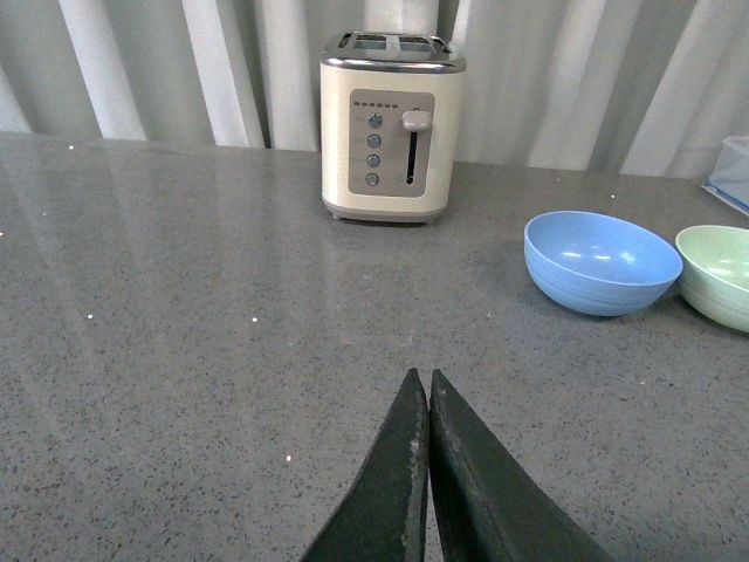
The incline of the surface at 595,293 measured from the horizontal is 74°.
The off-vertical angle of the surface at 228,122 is 7°.
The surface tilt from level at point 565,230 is 66°.
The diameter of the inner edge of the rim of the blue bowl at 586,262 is 0.126 m.
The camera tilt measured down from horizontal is 33°.
